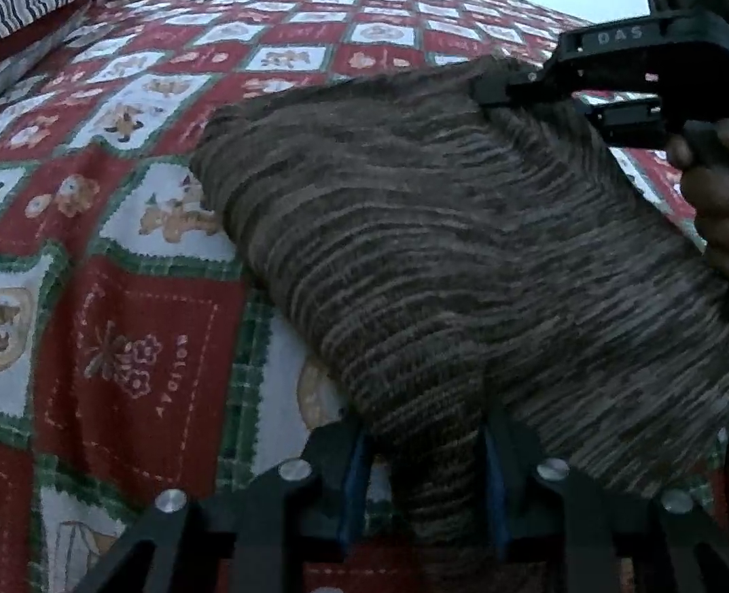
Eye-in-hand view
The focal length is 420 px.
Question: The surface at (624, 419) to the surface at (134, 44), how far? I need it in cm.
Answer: ~58.3 centimeters

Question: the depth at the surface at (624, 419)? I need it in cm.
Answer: ~11.1 centimeters

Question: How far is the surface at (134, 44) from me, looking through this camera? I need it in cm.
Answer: ~38.9 centimeters

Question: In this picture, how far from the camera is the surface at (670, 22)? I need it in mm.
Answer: ~93 millimeters

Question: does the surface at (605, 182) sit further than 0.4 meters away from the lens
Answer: No

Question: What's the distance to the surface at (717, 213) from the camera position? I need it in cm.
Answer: ~11.5 centimeters

